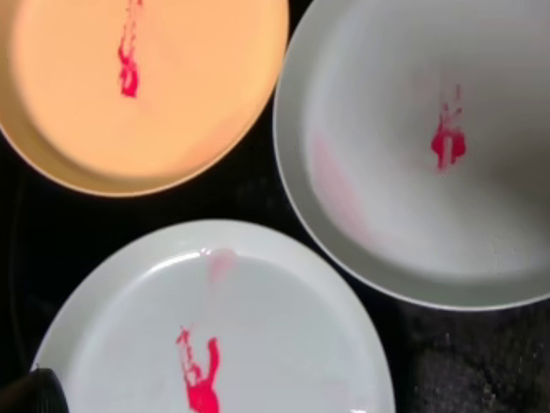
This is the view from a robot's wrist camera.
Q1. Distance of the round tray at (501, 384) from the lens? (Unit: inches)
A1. It's roughly 9.1 inches from the lens.

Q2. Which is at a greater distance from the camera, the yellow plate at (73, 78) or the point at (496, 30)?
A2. That would be the yellow plate at (73, 78).

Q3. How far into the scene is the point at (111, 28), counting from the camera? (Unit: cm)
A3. The depth is 32.3 centimeters.

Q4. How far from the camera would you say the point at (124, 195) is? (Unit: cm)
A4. It's 29.6 centimeters away.

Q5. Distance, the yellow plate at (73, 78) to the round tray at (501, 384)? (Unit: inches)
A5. Looks like 11.2 inches.

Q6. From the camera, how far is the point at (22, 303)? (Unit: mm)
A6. That's 329 millimeters.

